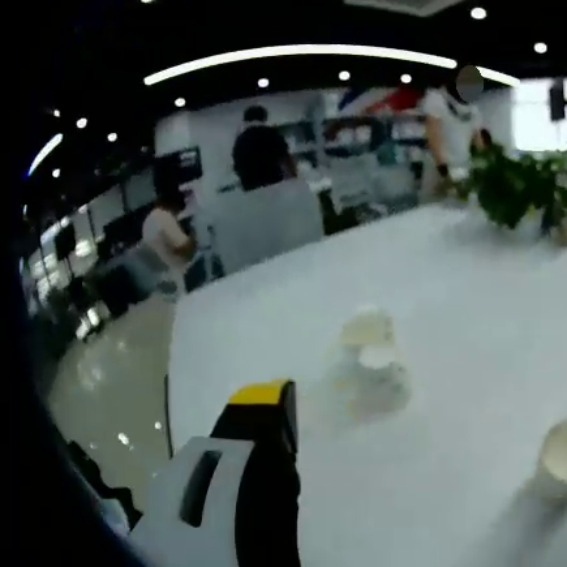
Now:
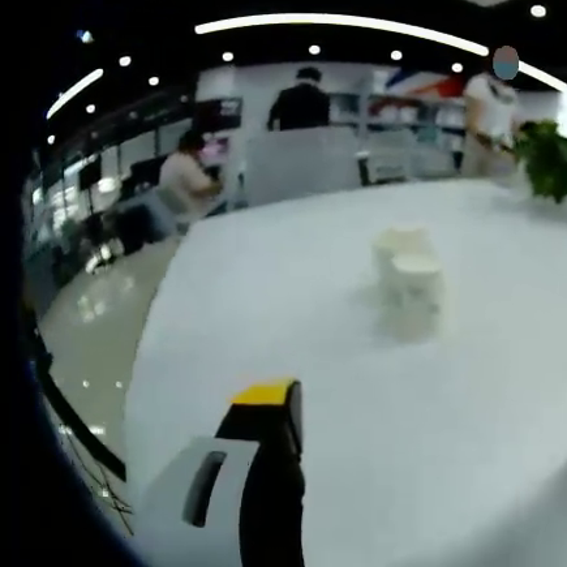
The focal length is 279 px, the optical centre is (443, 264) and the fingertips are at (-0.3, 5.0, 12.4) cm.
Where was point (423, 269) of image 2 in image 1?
[384, 363]
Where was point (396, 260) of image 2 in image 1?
[363, 356]
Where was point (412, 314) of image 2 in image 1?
[380, 395]
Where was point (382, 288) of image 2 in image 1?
[356, 368]
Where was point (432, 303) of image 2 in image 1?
[395, 383]
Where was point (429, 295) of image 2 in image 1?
[391, 380]
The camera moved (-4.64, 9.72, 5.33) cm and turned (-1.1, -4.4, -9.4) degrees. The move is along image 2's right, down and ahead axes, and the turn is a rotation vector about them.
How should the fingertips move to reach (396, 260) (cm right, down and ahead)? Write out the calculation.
Match in image 1: (363, 356)
Lens distortion: too large to triangulate
Estimated depth ≈ 29.2 cm
Right of the camera = (x - centre x) · depth / focal length = (396 - 443) · 29.2 / 279 = -4.9 cm
Down from the camera = (y - centre y) · depth / focal length = (260 - 264) · 29.2 / 279 = -0.4 cm
Offset = (right, down, depth) - fingertips = (-4.9, -0.4, 29.2) - (-0.3, 5.0, 12.4) = (-4.6, -5.4, 16.8) cm
If I closed now, would that point be between the fingertips? no
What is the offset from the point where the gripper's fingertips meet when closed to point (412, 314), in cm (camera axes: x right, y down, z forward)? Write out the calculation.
Match in image 1: (380, 395)
Lens distortion: too large to triangulate
Estimated depth ≈ 28.9 cm
Right of the camera = (x - centre x) · depth / focal length = (412 - 443) · 28.9 / 279 = -3.2 cm
Down from the camera = (y - centre y) · depth / focal length = (314 - 264) · 28.9 / 279 = 5.2 cm
Offset = (right, down, depth) - fingertips = (-3.2, 5.2, 28.9) - (-0.3, 5.0, 12.4) = (-2.9, 0.2, 16.5) cm
If I closed now, would that point be between the fingertips? no
